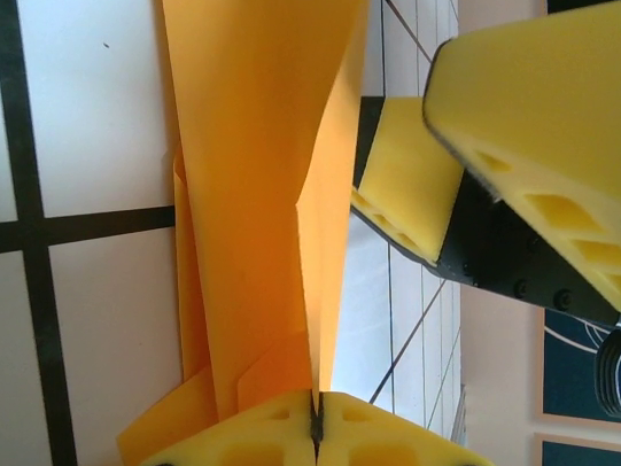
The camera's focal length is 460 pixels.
Prompt: I'm checking: the spot at pixel (95,358) further than 4.5 cm from the camera? (Y/N)
Response: Y

Prompt: Tell me the distance from the camera to the spot at pixel (563,54). (in centimeters) Roughly is fine.
Response: 7 cm

Prompt: how far away is the paper plane at pixel (255,178) from the camera in this shot
(in centimeters) Roughly is fine.
Response: 10 cm

Prompt: How far is the spot at pixel (249,334) located from the paper plane at pixel (255,178), in centimeters? Roughly is fine.
Response: 4 cm

